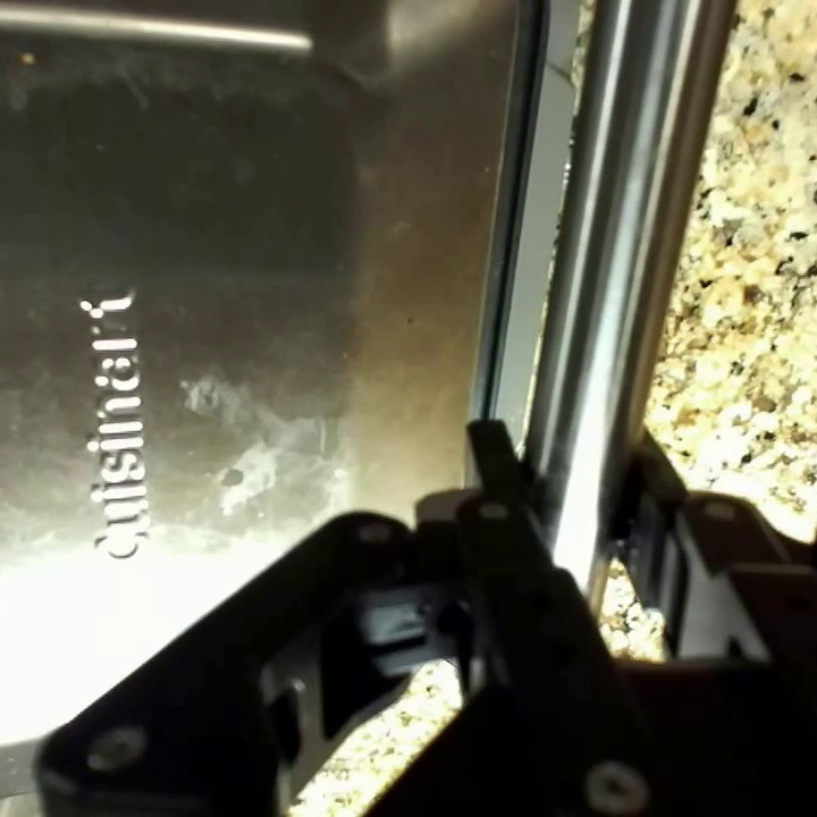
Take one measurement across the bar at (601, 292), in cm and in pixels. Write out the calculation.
Physical span ≈ 1.9 cm
Edge pixels: (553, 282), (666, 306)
Span in pixels = √((666 - 553)² + (306 - 282)²) = 116 px
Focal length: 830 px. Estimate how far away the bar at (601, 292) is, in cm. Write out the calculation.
Distance = focal length × physical span / span in pixels = 830 × 1.9 / 116 = 13.6 cm
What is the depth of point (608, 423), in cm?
14.3
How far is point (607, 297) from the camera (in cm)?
13.5
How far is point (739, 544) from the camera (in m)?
0.120
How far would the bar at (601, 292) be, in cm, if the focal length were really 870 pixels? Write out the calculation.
Distance = focal length × physical span / span in pixels = 870 × 1.9 / 116 = 14.2 cm
